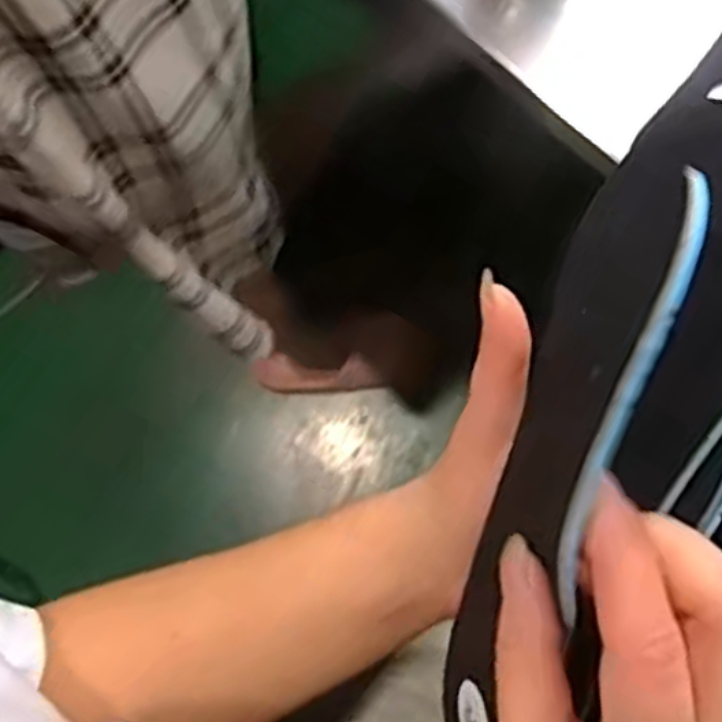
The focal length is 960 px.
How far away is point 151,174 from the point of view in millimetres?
656

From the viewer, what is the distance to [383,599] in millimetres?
351

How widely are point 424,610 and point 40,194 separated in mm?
416

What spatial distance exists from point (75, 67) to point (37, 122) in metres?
0.040

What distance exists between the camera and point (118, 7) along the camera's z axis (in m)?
0.531

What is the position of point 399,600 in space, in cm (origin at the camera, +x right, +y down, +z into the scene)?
(1.6, 8.0, 35.0)

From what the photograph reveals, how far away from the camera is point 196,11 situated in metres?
0.587

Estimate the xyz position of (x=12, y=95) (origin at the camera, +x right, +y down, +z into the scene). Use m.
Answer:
(-0.180, -0.142, 0.521)

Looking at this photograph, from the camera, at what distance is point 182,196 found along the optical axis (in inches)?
26.64

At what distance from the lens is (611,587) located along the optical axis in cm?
22.1

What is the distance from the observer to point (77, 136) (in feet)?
1.920

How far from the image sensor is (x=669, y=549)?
0.228 meters

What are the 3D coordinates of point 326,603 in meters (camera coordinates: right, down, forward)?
(-0.009, 0.081, 0.355)

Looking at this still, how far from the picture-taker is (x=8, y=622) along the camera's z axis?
0.375 metres
